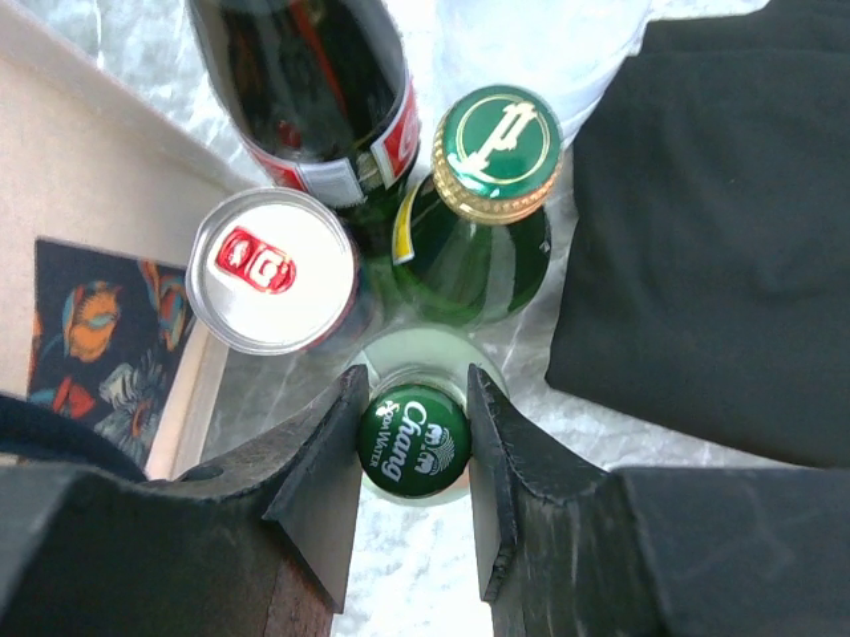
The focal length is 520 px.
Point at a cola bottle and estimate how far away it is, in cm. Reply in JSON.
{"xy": [308, 73], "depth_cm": 12.2}
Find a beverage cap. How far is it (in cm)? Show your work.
Pixel: (497, 142)
Opposite edges: (496, 85), (496, 223)
Apparent size = 223 - 85 = 138 px
Actual size: about 2.9 cm
Depth = focal length * actual size / apparent size = 520 * 2.9 / 138 = 10.9 cm
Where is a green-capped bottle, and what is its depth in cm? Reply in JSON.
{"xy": [470, 235], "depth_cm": 15.1}
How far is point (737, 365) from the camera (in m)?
0.27
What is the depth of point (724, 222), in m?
0.27
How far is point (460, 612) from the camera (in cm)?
2.9
